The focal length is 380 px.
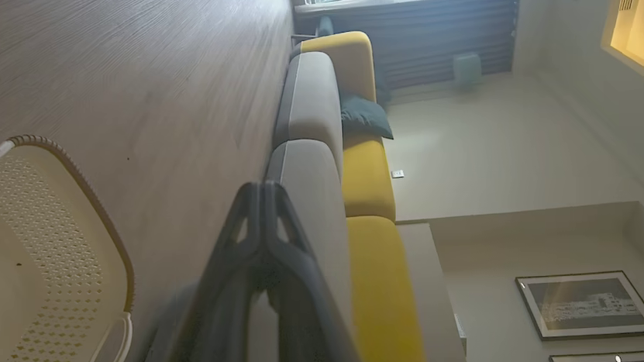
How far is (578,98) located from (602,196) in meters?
1.161

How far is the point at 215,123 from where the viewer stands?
126.8 cm

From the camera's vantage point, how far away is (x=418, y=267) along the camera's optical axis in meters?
2.226

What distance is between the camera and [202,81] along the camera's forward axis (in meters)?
1.191

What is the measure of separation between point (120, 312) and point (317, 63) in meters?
2.277

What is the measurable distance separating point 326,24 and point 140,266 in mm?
2852

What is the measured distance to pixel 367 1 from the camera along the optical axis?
327.3 centimetres

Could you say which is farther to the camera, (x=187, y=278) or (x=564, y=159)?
(x=564, y=159)

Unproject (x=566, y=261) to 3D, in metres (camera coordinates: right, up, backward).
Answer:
(1.384, -0.455, -2.371)

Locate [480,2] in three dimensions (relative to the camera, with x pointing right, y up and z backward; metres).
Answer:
(1.337, 1.521, -3.257)

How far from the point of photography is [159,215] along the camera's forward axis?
877mm

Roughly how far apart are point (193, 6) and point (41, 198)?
938mm

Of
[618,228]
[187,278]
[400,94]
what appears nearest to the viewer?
[187,278]

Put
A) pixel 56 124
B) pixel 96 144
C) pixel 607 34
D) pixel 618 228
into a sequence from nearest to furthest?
pixel 56 124 < pixel 96 144 < pixel 618 228 < pixel 607 34

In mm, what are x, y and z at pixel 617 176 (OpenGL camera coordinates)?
(1828, 35, -2557)

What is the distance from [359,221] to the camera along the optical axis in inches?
85.73

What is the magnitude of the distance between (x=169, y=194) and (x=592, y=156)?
2.835m

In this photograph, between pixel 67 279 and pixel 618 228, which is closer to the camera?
pixel 67 279

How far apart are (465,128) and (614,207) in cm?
109.7

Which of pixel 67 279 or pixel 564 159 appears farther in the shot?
pixel 564 159

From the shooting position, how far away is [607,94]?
2920mm

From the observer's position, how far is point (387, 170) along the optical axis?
2.484m

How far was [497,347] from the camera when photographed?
81.12 inches
